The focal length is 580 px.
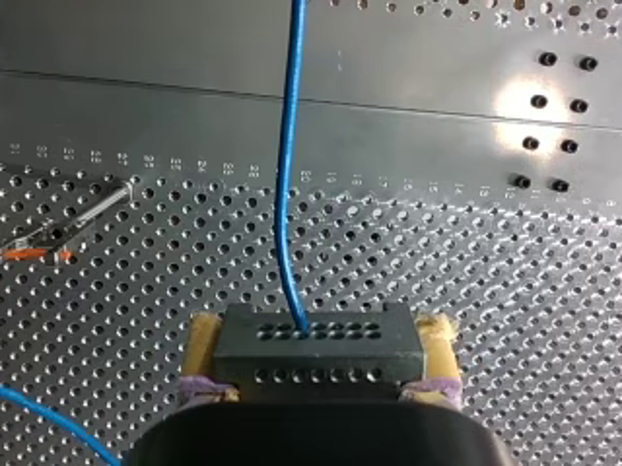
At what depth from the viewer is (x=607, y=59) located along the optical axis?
1.408ft

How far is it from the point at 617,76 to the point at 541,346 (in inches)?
8.70

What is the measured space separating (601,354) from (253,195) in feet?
1.057

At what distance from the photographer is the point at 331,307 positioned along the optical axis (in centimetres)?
48.2

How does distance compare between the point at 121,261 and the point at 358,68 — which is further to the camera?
the point at 121,261

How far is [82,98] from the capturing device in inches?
17.08

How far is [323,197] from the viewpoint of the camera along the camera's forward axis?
0.456 metres

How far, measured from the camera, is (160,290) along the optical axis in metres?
0.475

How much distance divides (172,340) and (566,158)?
1.137 feet

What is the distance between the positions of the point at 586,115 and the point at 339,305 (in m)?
0.238

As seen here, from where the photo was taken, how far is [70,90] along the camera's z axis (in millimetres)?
432

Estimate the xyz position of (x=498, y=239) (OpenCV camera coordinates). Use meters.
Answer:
(0.150, 0.005, 0.466)

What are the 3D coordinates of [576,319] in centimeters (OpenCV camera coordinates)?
(22.1, 7.2, 48.6)

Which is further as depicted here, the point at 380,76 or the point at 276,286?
the point at 276,286

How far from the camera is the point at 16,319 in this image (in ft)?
1.579

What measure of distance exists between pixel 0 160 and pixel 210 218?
16.2cm

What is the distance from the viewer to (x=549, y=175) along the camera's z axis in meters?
0.452

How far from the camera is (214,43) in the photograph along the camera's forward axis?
16.70 inches

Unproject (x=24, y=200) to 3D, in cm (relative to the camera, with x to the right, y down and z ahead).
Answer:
(-22.1, -2.5, 45.4)

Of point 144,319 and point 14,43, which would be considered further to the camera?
point 144,319

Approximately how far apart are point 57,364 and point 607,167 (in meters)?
0.471
